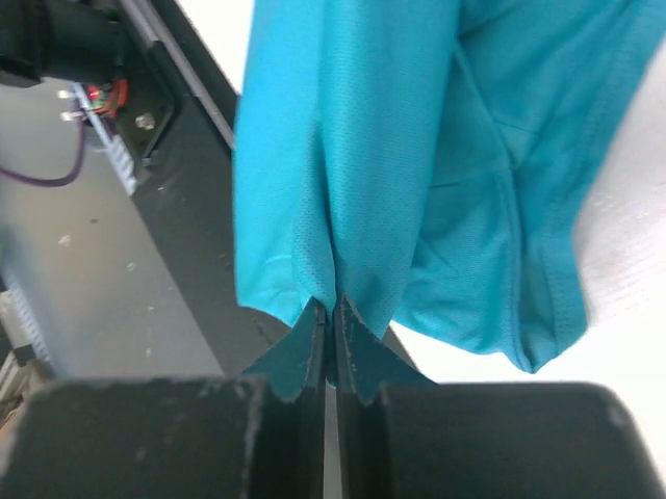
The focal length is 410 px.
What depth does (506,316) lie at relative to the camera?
0.216m

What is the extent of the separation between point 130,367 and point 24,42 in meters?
0.315

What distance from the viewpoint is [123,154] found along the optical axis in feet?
1.279

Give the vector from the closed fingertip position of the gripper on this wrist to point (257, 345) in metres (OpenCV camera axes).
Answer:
(-0.057, 0.055, 0.176)

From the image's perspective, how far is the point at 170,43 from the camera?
1.097 ft

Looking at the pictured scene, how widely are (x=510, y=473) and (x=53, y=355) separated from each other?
662mm

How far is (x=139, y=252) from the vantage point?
15.69 inches

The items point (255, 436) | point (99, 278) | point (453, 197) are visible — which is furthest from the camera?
point (99, 278)

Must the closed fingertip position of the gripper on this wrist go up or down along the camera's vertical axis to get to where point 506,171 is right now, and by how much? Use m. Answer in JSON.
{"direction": "up", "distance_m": 0.062}

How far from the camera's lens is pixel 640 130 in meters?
0.183

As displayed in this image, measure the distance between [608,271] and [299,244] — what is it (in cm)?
16.3

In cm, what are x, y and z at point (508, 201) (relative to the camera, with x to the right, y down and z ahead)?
(9.4, -2.9, 21.4)

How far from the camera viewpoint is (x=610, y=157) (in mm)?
190

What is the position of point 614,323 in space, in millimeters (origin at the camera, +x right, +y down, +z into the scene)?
(143, 35, 202)

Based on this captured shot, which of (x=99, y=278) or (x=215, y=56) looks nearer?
(x=215, y=56)

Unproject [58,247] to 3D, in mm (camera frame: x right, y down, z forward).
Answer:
(-330, -9, 493)

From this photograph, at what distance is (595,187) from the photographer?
0.195 m

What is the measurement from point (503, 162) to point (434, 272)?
7.0 centimetres

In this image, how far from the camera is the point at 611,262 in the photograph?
0.197m

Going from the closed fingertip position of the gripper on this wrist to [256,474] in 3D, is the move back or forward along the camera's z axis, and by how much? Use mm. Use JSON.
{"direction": "back", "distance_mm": 115}

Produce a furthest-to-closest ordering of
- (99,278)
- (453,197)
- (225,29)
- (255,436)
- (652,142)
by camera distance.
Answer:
(99,278)
(225,29)
(453,197)
(652,142)
(255,436)

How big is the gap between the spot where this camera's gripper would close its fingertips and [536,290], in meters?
0.129

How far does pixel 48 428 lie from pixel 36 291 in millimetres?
641

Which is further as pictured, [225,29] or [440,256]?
[225,29]

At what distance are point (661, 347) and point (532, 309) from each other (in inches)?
2.32

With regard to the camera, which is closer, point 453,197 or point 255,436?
point 255,436

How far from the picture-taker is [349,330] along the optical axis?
4.18 inches
